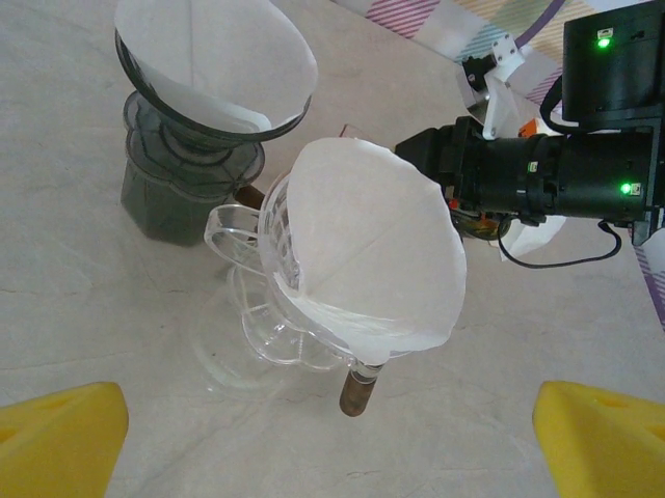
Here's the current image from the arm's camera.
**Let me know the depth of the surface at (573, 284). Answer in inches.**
Roughly 23.3 in from the viewpoint.

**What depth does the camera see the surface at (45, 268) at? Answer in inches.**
Its depth is about 11.6 in.

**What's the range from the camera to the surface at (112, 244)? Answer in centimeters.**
I'd estimate 32.3 cm.

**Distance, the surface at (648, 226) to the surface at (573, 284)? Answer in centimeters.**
Close to 39.0 cm.

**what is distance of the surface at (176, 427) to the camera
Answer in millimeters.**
Around 294 mm.

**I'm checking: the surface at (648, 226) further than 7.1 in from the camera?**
yes

